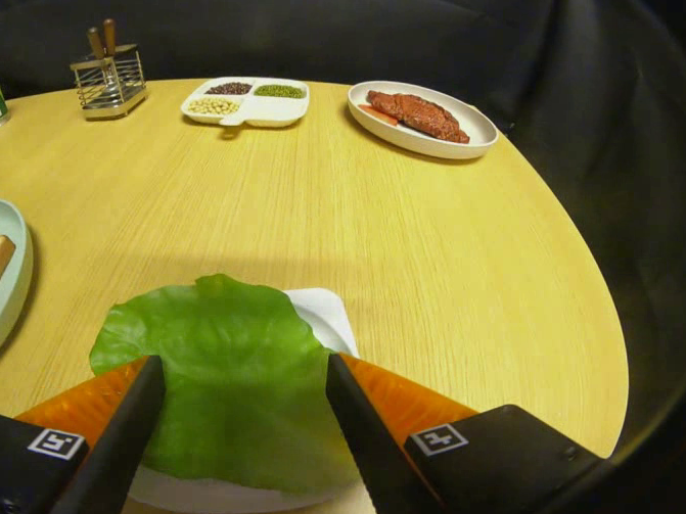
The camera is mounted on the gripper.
(1) Quick one: depth of the leafy greens at pixel (x=226, y=381), in millimeters?
Solution: 137 millimetres.
(2) Quick one: depth of the spot at pixel (x=37, y=432), in millimeters?
Solution: 50 millimetres.
(3) The spot at pixel (x=37, y=432) and the spot at pixel (x=481, y=215): distance, in millimeters?
Solution: 339 millimetres.
(4) I'd like to know the distance between the spot at pixel (x=9, y=133) and the leafy greens at pixel (x=226, y=381). In millimeters, please.
Solution: 569 millimetres.
(5) Less than 600 millimetres between the lens and the spot at pixel (x=376, y=187)? True or false?
Solution: True.
(6) Give me the range from the camera to the spot at pixel (x=9, y=133). In millimeters, please.
Solution: 295 millimetres.
(7) Which sits closer to the camera, the spot at pixel (x=481, y=215) or the spot at pixel (x=116, y=253), in this frame?
Solution: The spot at pixel (x=116, y=253).
(8) Camera-to-spot at pixel (x=190, y=268) range, in millimeters?
Solution: 207 millimetres.
